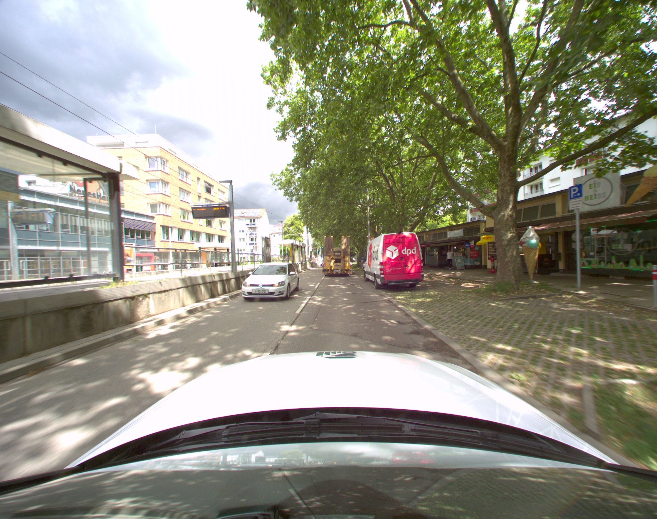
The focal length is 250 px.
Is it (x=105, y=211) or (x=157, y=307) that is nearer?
(x=105, y=211)

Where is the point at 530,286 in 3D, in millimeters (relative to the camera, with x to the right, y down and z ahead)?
(6749, 981, 8404)

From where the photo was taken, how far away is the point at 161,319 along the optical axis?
19.6 feet

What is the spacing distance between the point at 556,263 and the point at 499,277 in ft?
19.6

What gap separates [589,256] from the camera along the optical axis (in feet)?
34.8

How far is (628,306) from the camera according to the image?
233 inches

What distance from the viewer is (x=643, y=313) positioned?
534cm

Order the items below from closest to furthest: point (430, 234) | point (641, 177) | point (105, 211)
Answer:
point (105, 211)
point (641, 177)
point (430, 234)

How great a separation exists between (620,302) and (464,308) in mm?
3624

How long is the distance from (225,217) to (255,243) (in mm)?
56820

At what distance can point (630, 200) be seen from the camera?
29.1ft

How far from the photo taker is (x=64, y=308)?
13.8ft

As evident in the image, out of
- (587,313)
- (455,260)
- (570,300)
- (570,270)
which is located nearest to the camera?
(587,313)

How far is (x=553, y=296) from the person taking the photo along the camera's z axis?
7526 millimetres

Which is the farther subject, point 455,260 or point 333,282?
point 455,260

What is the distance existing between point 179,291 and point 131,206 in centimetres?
3079

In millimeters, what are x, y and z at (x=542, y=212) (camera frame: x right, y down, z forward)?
(11279, -2413, 13262)

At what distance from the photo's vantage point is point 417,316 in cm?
627

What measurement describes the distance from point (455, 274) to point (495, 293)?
8.41 meters

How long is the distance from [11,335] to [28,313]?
324mm

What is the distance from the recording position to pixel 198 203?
11.4 meters

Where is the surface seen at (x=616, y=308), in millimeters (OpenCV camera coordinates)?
(6803, 1190, 5912)

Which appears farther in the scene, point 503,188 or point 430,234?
point 430,234
